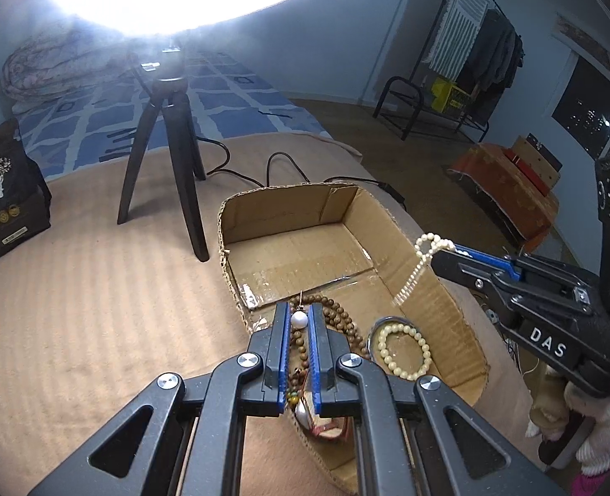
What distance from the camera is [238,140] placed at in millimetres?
402

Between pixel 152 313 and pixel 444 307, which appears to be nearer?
pixel 152 313

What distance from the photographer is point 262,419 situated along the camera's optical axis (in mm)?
169

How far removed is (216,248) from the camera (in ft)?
0.867

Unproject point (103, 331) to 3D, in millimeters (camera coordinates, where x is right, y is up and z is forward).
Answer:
(-180, -77, 170)

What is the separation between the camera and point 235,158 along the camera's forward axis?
367 mm

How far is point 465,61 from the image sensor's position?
133.0 centimetres

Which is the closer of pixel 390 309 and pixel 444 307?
pixel 444 307

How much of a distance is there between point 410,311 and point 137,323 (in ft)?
0.892

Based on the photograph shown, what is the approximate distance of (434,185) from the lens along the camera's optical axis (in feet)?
4.071

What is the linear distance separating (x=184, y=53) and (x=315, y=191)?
19.2 centimetres

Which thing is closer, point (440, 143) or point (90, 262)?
point (90, 262)

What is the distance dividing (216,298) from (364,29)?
1.916m

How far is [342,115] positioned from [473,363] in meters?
1.678

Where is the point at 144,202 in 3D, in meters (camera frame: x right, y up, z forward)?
(-0.200, 0.056, 0.273)

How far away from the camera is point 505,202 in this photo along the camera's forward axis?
112.4cm

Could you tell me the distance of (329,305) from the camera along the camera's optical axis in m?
0.243

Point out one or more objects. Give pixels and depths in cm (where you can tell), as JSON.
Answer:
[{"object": "cardboard box", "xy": [292, 215], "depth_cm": 28.1}, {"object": "white pearl pendant", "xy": [298, 319], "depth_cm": 12.0}, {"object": "cream bracelet", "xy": [405, 351]}]
